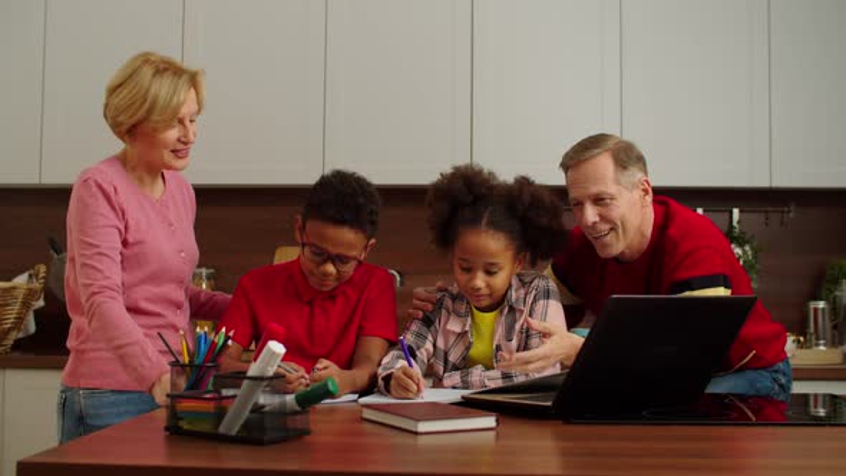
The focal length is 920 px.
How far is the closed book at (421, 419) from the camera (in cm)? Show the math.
Edges: (361, 415), (497, 421)
Real size parallel to the image plane ~ 16.2 cm
Size in the image = sqrt((497 - 361)**2 + (421 - 415)**2) = 136 px
Depth = focal length * real size / size in the image = 920 * 16.2 / 136 = 109.6 cm
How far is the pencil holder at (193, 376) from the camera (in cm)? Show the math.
Edges: (170, 370), (216, 370)
Real size parallel to the image plane ~ 5.6 cm
Size in the image = 216 - 170 = 46 px
Depth = focal length * real size / size in the image = 920 * 5.6 / 46 = 112.0 cm
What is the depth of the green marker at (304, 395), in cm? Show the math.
Edges: (260, 408), (339, 387)
Real size parallel to the image plane ~ 9.1 cm
Size in the image = sqrt((339 - 260)**2 + (408 - 387)**2) = 82 px
Depth = focal length * real size / size in the image = 920 * 9.1 / 82 = 102.1 cm
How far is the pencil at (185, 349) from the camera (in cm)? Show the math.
Edges: (182, 330), (187, 364)
Real size parallel to the image plane ~ 4.5 cm
Size in the image = sqrt((187 - 182)**2 + (364 - 330)**2) = 34 px
Depth = focal length * real size / size in the image = 920 * 4.5 / 34 = 121.8 cm
